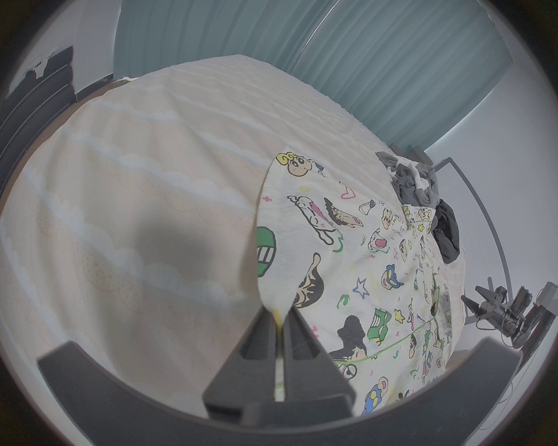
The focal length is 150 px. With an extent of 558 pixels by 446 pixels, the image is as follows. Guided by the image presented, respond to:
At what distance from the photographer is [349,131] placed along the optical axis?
0.48 metres

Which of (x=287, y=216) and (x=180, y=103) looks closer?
(x=287, y=216)

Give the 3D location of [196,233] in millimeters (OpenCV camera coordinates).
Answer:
(-59, 8, 99)

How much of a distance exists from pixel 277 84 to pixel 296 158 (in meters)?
0.46

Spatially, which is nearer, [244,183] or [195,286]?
[195,286]

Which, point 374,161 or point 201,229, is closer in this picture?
point 201,229

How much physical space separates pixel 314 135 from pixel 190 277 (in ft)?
1.04

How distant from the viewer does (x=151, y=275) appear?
0.07m

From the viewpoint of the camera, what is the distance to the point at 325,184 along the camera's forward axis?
18.7 centimetres

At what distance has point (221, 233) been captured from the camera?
108 mm

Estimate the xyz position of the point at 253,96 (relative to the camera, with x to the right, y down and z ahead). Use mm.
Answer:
(-54, -272, 263)

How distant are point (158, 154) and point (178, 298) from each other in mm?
127

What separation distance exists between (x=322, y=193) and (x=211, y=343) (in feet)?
0.58

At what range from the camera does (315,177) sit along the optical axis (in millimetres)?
183

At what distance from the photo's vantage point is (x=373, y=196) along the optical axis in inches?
10.93

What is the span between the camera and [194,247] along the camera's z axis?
9.5cm

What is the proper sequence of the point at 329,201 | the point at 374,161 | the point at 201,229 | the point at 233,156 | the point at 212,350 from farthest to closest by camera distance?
the point at 374,161, the point at 329,201, the point at 233,156, the point at 201,229, the point at 212,350

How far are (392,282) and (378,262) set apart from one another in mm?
48

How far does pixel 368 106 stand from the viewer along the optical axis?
967mm

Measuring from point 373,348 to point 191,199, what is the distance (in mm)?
215

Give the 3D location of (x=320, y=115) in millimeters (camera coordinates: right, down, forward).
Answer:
(129, -336, 400)

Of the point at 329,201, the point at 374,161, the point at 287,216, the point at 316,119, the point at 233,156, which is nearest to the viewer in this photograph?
the point at 287,216

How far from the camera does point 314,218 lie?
0.14 m
